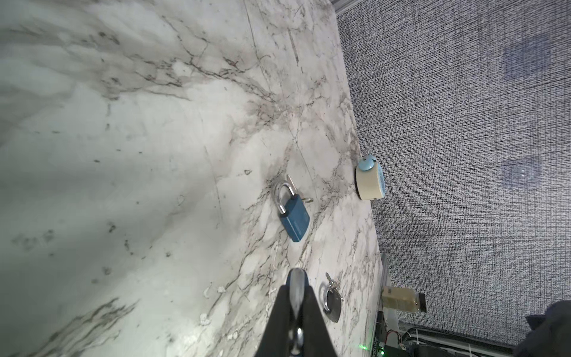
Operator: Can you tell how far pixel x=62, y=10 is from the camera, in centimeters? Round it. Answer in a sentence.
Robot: The camera is 9 centimetres from pixel x=62, y=10.
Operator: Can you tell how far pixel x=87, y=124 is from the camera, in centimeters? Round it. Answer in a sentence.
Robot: The camera is 10 centimetres from pixel x=87, y=124.
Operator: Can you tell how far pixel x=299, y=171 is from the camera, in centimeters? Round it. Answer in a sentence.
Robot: The camera is 26 centimetres from pixel x=299, y=171.
